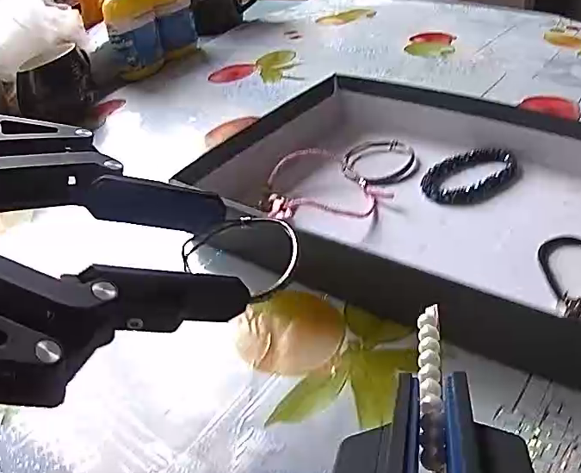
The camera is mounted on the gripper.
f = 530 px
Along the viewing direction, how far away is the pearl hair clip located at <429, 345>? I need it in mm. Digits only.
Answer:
135
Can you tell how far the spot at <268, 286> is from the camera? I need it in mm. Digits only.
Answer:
279
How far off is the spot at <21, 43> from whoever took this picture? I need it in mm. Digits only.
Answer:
527
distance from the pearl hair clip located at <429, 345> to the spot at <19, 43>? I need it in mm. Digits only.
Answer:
585
